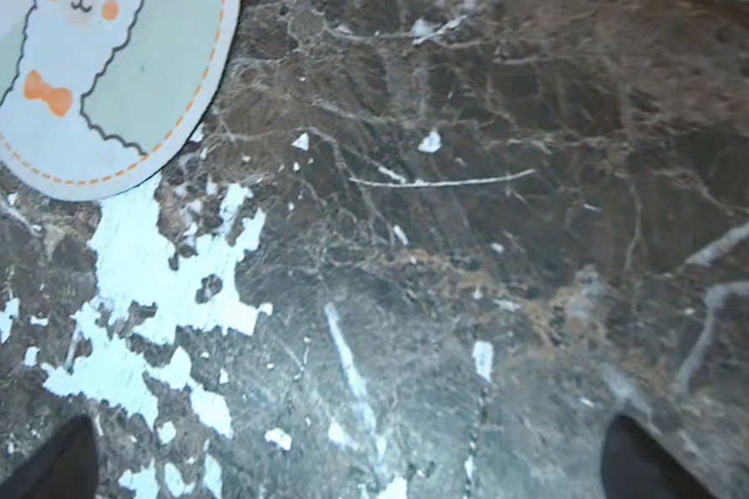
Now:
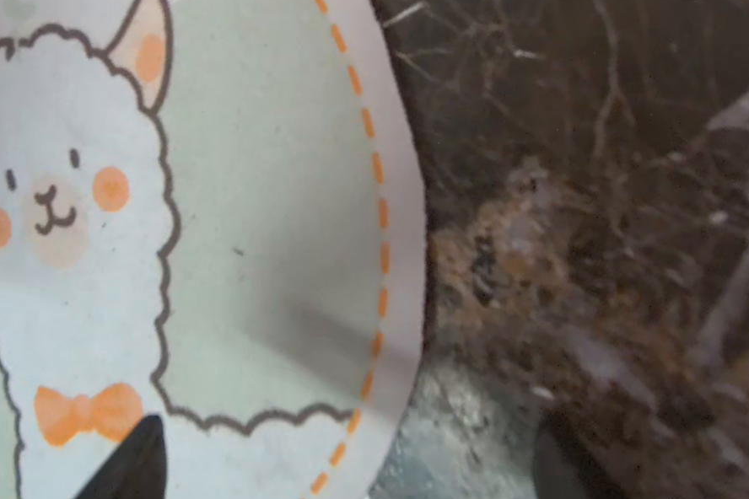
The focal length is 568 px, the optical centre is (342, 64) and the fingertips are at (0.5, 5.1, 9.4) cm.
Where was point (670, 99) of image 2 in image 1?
[666, 243]
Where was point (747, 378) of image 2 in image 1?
[701, 403]
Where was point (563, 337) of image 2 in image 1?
[600, 370]
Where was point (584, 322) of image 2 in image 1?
[613, 362]
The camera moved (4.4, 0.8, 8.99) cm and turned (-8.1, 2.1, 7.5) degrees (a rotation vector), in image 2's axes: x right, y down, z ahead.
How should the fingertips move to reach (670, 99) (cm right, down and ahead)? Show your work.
In image 1: (666, 243)
Lens distortion: small
Corrected for the turn = (666, 243) rotated by (8.1, -2.1, -7.5) degrees = (645, 116)
Disparity in x = 645 - 670 = -25 px
Pixels from centre = 645 - 342 = 303 px
Depth = (focal length · move right - pixels from centre · move ahead) / disparity = (568 · 4.4 - 303 · 8.99) / (-25) = (2499.2 - 2723.97) / (-25) = -224.77 / (-25) = 9.0 cm
Right of the camera = (x - centre x) · depth / focal length = (670 - 342) · 9.0 / 568 = 5.2 cm
Down from the camera = (y - centre y) · depth / focal length = (99 - 64) · 9.0 / 568 = 0.6 cm
From the fingertips = (right, down, depth) - fingertips = (5.2, 0.6, 9.0) - (0.5, 5.1, 9.4) = (4.7, -4.5, -0.4) cm
Is that point where the fingertips would close? no
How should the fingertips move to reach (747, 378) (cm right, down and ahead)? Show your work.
In image 1: (701, 403)
Lens distortion: small, but non-square pixels can throw off triangulation
Depth ≈ 8.7 cm
Right of the camera ≈ 6.2 cm
Down from the camera ≈ 4.5 cm
From the fingertips = (right, down, depth) - fingertips = (6.2, 4.5, 8.7) - (0.5, 5.1, 9.4) = (5.7, -0.6, -0.7) cm
Is that point where the fingertips would close? no
